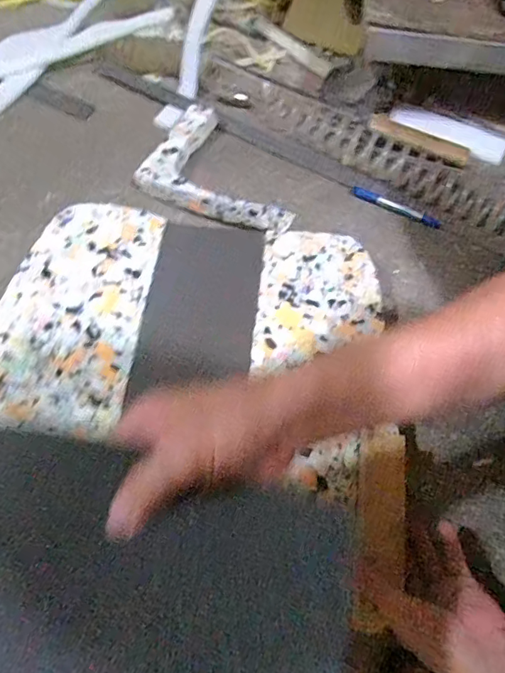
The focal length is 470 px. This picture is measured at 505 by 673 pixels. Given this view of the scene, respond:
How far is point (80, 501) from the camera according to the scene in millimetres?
491

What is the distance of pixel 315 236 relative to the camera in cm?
60.8

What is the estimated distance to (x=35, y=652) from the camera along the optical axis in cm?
42.7

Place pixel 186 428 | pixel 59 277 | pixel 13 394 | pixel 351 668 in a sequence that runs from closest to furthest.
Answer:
1. pixel 186 428
2. pixel 351 668
3. pixel 13 394
4. pixel 59 277

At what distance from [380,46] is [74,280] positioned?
49.8 cm

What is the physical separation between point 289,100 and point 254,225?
0.859ft

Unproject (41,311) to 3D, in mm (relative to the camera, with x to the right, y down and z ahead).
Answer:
(-248, -30, 556)

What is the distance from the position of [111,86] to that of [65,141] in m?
0.134

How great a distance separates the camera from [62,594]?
452 millimetres

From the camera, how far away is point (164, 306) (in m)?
0.564

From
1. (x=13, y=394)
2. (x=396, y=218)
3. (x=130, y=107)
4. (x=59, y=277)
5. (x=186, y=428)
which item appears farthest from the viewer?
(x=130, y=107)

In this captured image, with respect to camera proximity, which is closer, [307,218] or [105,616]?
[105,616]

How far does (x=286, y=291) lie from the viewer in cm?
57.3

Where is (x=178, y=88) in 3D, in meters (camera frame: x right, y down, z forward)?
(-0.124, -0.416, 0.794)

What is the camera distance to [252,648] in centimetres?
45.5

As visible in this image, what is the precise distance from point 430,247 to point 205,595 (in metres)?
0.521

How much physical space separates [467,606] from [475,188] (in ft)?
1.868

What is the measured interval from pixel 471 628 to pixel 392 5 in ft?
2.160

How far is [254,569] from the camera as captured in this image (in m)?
0.474

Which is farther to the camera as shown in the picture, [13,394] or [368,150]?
[368,150]

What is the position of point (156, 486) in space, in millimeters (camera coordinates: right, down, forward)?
(-51, 79, 249)

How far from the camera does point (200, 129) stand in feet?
2.342

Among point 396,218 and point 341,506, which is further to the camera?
point 396,218
